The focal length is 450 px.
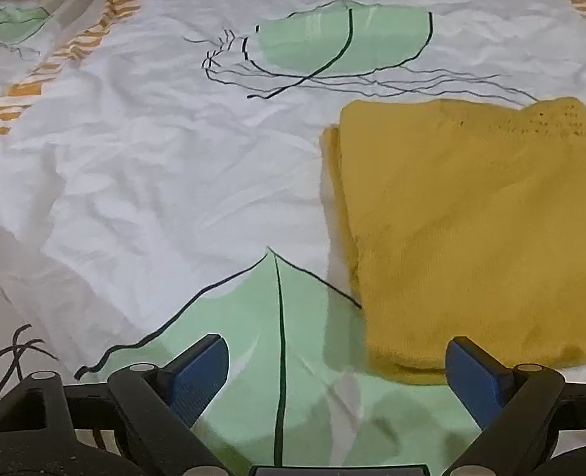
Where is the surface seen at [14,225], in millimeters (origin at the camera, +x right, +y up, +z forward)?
(-239, 11, 334)

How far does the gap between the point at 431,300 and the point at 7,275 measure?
29.7 cm

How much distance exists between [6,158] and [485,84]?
1.683 ft

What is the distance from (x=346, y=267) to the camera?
10.64 inches

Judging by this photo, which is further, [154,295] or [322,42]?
[322,42]

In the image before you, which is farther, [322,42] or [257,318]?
[322,42]

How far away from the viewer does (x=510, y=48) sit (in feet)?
1.528

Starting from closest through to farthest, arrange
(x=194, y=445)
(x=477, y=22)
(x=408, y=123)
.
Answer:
1. (x=194, y=445)
2. (x=408, y=123)
3. (x=477, y=22)

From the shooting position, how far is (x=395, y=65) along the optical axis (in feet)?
1.517

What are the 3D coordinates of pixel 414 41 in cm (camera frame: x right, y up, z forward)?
(14.2, 23.9, 49.8)

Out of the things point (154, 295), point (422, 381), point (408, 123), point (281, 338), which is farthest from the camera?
point (408, 123)

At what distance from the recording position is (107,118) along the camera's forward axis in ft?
1.422

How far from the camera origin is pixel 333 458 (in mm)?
192

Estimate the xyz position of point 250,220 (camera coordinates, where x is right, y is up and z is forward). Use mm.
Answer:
(-29, 12, 310)

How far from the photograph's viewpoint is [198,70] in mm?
492

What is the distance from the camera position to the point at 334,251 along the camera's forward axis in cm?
28.0

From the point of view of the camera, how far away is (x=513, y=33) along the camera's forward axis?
19.42 inches

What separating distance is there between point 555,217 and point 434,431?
0.485 feet

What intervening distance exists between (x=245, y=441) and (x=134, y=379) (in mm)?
129

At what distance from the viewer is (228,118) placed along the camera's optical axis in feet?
1.341

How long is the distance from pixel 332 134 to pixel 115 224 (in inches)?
7.25

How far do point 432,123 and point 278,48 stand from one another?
11.17 inches

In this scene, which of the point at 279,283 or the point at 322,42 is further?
the point at 322,42
